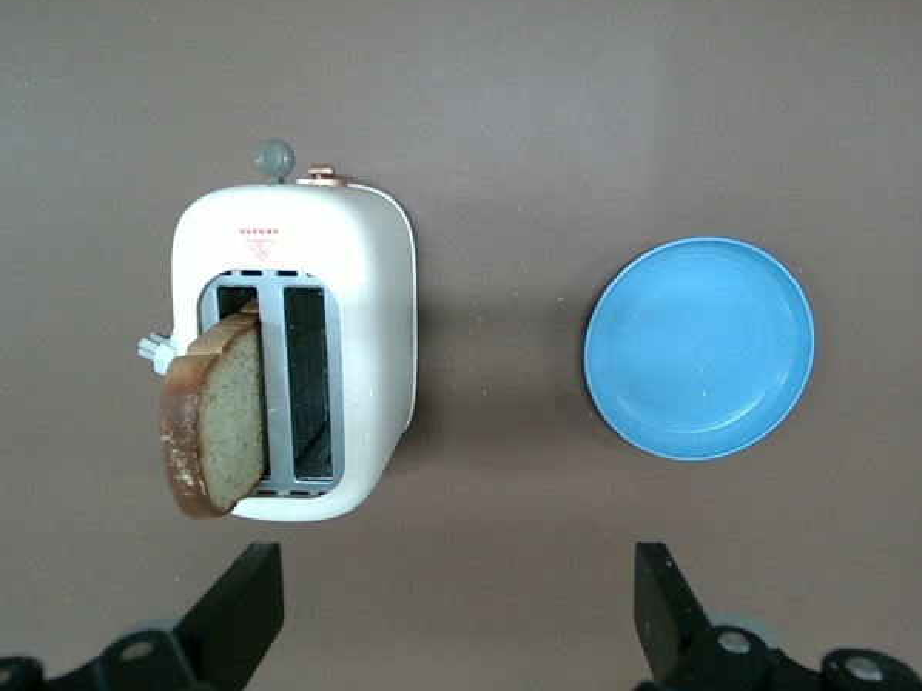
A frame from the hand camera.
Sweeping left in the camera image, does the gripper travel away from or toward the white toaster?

toward

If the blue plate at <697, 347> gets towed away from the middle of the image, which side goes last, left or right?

left

